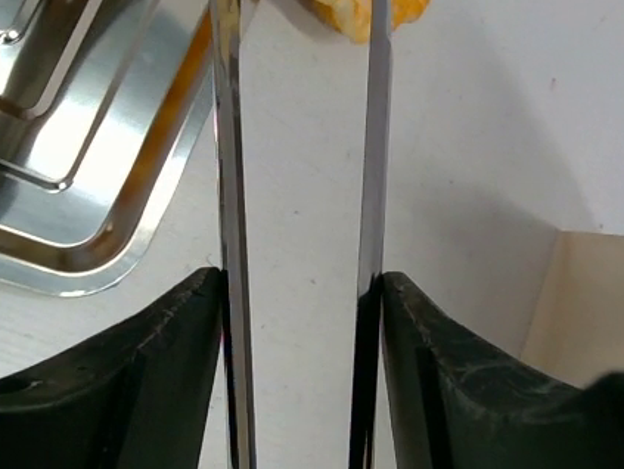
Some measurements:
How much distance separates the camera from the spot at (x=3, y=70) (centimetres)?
23.0cm
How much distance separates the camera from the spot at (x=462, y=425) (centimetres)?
6.3cm
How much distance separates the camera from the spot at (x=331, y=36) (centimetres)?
33.6cm
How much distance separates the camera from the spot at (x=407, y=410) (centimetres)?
10.4cm
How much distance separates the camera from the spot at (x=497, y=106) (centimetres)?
46.2cm
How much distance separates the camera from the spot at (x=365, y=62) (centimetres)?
35.9cm
